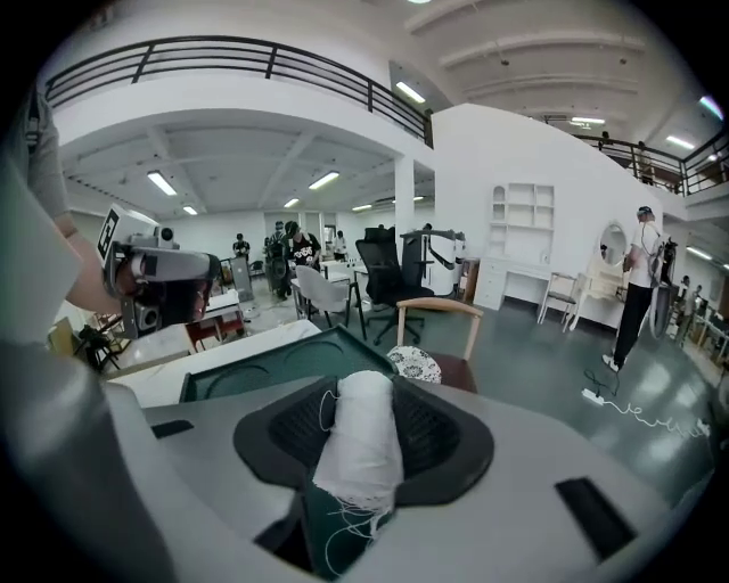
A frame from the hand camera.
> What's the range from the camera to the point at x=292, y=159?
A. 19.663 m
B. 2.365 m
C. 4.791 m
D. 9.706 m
B
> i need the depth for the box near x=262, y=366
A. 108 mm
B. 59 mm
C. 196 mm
C
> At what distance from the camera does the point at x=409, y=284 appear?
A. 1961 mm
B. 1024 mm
A
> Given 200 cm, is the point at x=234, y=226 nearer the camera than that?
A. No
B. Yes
A
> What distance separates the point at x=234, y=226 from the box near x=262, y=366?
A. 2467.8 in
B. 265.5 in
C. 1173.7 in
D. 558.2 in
B
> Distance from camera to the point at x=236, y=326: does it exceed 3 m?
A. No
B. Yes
A
